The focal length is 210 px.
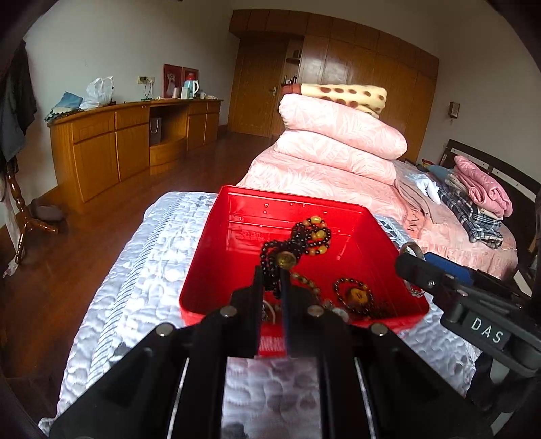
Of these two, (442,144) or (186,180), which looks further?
(442,144)

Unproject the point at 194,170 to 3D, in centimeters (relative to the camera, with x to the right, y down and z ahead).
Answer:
(-74.4, -50.3, 187.2)

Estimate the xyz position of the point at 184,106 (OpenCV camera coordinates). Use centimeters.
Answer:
(-92.5, -122.6, 181.3)

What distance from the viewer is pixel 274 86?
3202mm

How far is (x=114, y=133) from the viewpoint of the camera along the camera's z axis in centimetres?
106.0

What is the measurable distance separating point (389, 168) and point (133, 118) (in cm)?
174.8

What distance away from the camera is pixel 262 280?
107mm

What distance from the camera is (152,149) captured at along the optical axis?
60.10 inches

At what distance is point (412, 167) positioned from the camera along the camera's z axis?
6.064 feet

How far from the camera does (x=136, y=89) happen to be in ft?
4.717

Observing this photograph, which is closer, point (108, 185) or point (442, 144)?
point (108, 185)

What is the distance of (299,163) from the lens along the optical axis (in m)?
0.908

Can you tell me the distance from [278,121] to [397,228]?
358.1 cm

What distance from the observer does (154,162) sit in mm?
1599

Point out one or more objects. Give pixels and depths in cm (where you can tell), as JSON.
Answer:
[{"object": "kettle", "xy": [191, 88], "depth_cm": 182.1}, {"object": "red box", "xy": [216, 257]}, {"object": "white leaf-patterned quilt", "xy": [142, 270], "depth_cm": 22.3}, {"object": "wooden sideboard", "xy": [112, 145], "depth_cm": 107.7}, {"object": "dark bead necklace", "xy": [298, 241]}]

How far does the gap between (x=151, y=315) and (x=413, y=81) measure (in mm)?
3982

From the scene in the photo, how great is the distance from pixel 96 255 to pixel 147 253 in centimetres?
93.8

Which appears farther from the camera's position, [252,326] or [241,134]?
[241,134]
